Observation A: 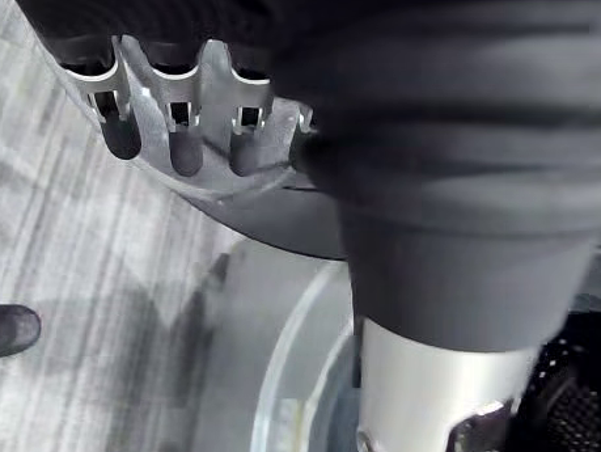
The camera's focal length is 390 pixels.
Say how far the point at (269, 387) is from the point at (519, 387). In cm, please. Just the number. 38.0
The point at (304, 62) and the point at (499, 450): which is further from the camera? point at (499, 450)
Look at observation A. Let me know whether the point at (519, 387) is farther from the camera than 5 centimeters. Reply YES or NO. YES
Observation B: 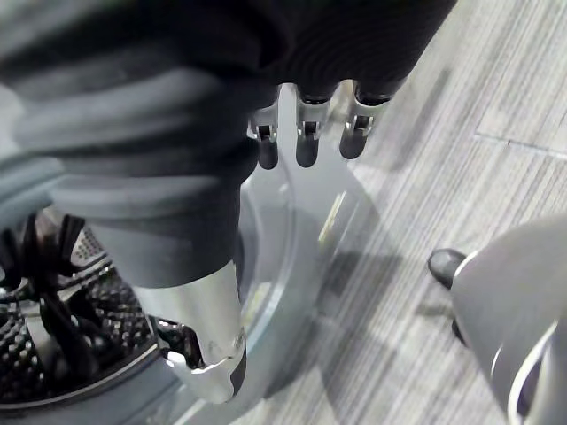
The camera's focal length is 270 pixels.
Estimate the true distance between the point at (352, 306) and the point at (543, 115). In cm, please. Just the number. 51.9
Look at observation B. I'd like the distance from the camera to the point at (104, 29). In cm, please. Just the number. 3.3
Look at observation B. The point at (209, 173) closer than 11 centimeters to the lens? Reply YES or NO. YES
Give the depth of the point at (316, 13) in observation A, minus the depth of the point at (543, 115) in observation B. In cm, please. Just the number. -42.4
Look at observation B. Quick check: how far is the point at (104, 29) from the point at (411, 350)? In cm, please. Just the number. 63.5
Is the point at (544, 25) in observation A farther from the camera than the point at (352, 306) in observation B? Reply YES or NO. NO
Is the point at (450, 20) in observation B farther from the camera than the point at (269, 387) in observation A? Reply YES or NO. YES
